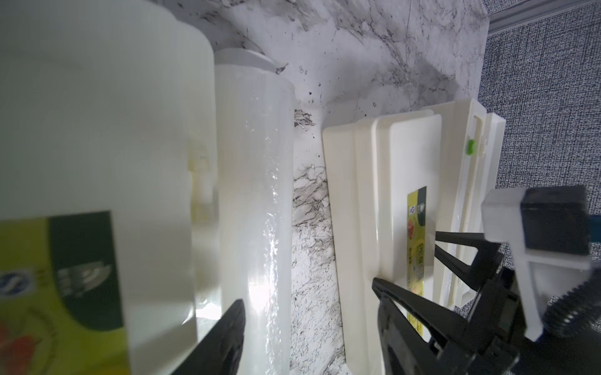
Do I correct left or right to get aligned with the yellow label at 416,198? My answer: right.
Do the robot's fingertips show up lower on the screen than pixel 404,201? Yes.
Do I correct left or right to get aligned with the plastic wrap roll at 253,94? My answer: left.
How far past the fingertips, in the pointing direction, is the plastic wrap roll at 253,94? Approx. 6.7 cm.
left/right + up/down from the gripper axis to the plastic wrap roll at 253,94 Move the gripper 3.0 cm left and 8.0 cm up.
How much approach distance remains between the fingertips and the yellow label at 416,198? Estimated 10.3 cm.
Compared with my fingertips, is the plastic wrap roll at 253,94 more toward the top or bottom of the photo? The plastic wrap roll at 253,94 is closer to the top edge than the fingertips.
